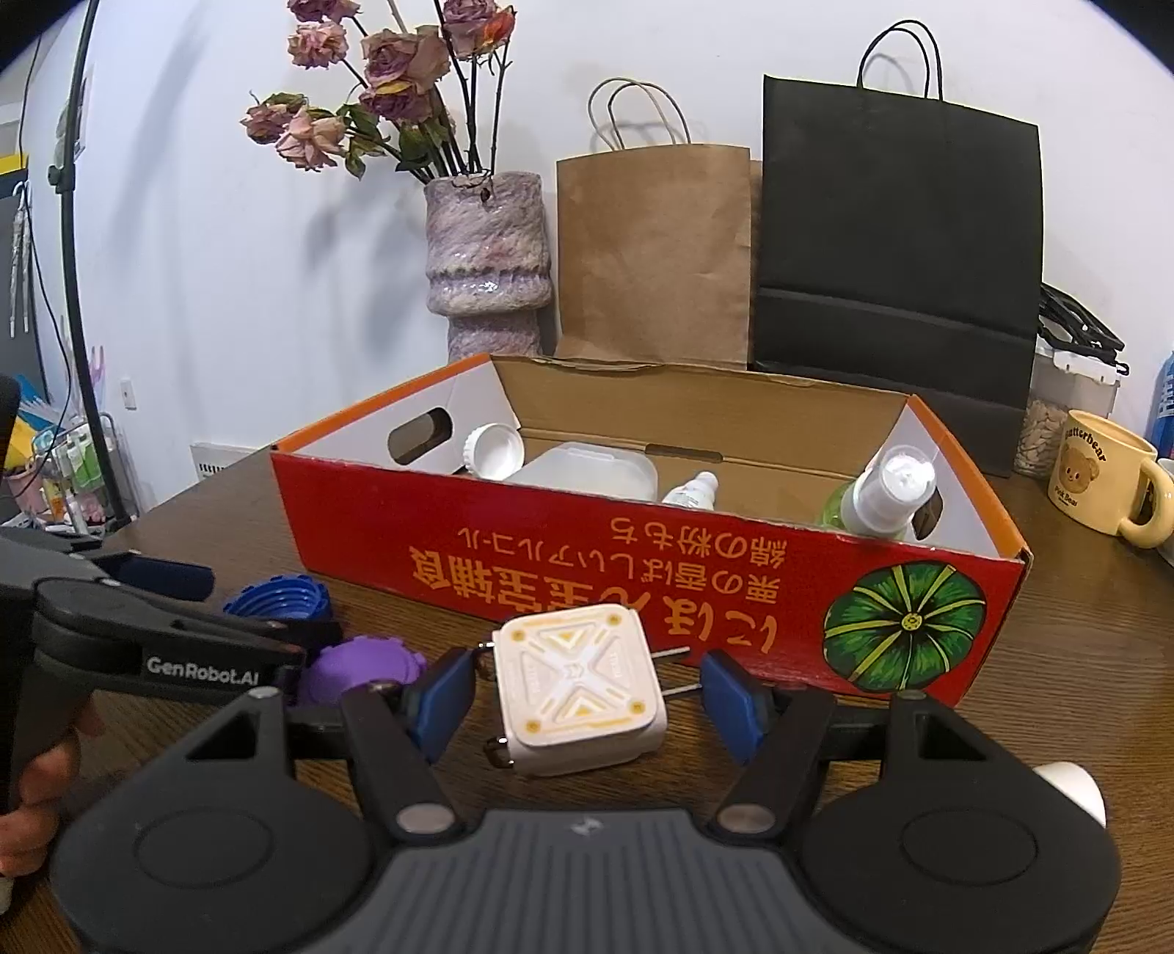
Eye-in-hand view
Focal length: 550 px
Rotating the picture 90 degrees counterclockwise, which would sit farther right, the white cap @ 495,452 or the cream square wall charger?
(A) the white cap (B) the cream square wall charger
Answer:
B
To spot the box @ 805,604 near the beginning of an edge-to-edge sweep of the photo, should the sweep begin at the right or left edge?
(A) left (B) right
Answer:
B
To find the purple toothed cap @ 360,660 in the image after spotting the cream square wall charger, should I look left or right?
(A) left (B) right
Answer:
A
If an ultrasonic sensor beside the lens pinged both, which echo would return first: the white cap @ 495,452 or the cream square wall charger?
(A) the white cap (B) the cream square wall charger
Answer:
B
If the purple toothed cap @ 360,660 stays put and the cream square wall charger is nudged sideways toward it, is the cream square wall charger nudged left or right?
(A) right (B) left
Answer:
B
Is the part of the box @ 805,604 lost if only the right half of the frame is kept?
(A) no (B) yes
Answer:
A
